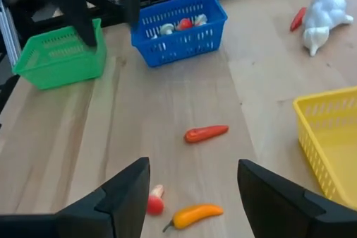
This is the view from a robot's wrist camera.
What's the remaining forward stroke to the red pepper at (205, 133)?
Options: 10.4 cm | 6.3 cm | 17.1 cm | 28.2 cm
17.1 cm
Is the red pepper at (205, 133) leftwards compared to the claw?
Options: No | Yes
No
